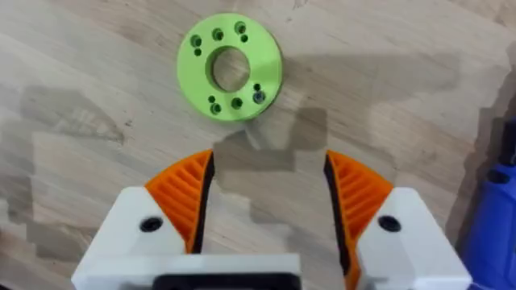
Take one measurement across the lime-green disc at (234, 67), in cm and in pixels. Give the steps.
True size: about 8.8 cm
Edge pixels: (177, 67), (281, 67)
Size in pixels = 281 - 177 = 104 px
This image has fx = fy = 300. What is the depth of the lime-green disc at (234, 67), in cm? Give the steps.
Depth = focal length * true size / size in pixels = 300 * 8.8 / 104 = 25.4 cm
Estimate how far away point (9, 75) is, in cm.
28.4
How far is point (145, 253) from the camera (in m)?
0.103
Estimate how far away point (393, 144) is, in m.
0.267
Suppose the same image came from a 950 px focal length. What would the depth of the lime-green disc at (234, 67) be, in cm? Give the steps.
Depth = focal length * true size / size in pixels = 950 * 8.8 / 104 = 80.4 cm
